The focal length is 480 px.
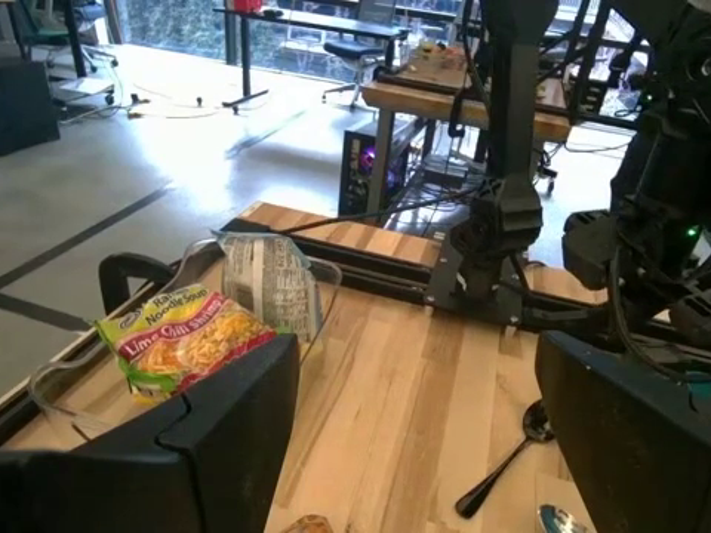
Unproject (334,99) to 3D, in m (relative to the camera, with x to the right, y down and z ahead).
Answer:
(-0.215, -1.717, 4.977)

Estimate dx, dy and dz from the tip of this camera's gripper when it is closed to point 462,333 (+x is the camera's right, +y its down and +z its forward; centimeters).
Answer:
(12.0, 6.5, 48.9)

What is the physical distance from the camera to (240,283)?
1.619ft

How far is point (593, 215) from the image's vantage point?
1.454 ft

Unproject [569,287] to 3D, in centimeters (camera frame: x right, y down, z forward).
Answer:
(32.3, 3.2, 70.5)

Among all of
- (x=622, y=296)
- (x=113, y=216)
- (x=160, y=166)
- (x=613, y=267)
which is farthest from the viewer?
(x=160, y=166)

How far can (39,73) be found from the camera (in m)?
3.214

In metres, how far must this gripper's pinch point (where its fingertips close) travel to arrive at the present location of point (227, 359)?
0.336

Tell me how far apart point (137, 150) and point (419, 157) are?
1965mm

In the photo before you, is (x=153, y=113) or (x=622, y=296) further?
(x=153, y=113)

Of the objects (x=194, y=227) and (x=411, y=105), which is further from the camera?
(x=194, y=227)

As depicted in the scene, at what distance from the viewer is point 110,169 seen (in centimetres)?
310.2

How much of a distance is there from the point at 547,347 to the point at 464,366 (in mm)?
465

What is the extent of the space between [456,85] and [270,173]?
5.507ft

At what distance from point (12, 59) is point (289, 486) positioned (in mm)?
3822

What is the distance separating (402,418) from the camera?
47.6 centimetres

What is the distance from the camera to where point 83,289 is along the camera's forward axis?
203.2cm

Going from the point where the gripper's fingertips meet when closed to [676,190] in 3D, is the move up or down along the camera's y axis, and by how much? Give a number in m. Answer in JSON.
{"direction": "up", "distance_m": 0.079}

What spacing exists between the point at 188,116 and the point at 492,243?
416.2 cm

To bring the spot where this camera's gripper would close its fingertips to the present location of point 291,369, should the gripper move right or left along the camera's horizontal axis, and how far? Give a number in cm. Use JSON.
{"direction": "left", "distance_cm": 2.9}

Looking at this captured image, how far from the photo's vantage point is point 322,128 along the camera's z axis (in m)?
4.257

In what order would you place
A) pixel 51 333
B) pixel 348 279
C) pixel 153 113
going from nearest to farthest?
pixel 348 279, pixel 51 333, pixel 153 113

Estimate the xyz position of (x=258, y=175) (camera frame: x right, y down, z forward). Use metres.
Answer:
(-0.635, -0.600, 3.211)

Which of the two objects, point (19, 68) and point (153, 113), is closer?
point (19, 68)

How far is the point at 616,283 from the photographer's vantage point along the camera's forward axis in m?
0.374

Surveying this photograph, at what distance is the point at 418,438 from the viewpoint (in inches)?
17.95

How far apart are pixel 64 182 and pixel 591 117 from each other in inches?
111.01
